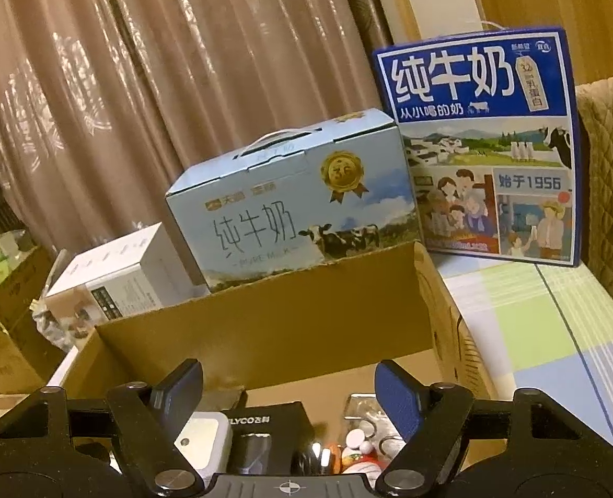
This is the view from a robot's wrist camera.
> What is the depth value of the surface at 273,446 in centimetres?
From the lens, the surface at 273,446 is about 27.8 cm away.
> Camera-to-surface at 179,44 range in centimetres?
The camera's distance to the surface at 179,44 comes out to 120.7 cm.
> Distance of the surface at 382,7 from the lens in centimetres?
Looking through the camera, the surface at 382,7 is about 106.0 cm away.
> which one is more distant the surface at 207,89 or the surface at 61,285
In this photo, of the surface at 207,89 and the surface at 61,285, the more distant one is the surface at 207,89.
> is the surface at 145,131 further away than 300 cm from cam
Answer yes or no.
no
